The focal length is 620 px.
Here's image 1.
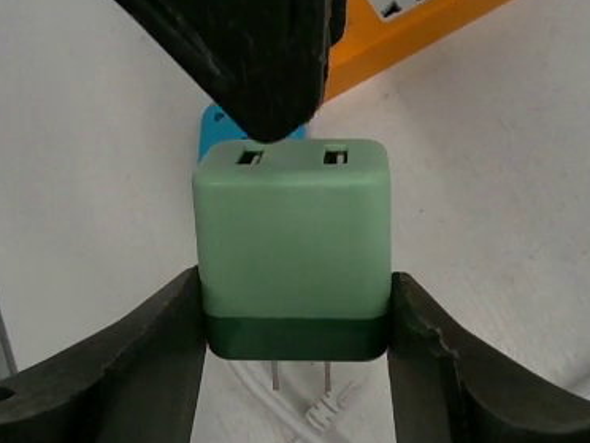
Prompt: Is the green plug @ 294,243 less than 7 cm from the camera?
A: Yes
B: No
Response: B

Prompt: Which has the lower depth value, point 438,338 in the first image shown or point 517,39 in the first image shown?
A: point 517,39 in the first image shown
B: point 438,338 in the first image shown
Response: B

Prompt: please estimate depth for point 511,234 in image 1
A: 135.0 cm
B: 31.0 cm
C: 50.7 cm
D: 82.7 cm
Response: B

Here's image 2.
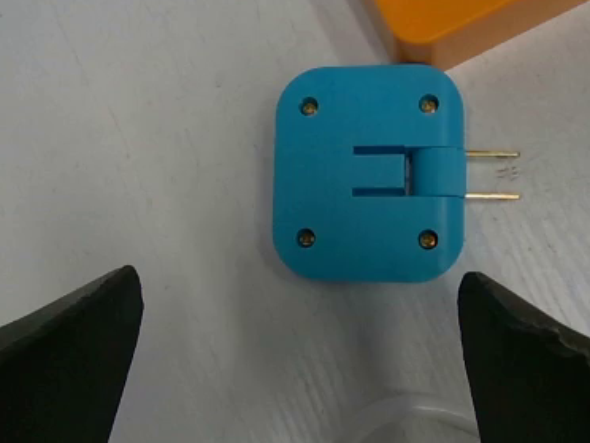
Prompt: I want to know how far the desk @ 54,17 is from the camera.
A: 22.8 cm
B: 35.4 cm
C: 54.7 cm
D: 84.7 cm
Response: A

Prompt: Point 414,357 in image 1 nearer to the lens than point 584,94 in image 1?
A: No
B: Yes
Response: B

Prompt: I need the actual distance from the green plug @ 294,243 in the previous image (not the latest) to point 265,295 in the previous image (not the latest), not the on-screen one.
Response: 1.3 cm

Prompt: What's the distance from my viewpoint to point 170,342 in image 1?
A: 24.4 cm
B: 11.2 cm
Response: B

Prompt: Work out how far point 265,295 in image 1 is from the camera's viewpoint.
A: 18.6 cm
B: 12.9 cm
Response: B

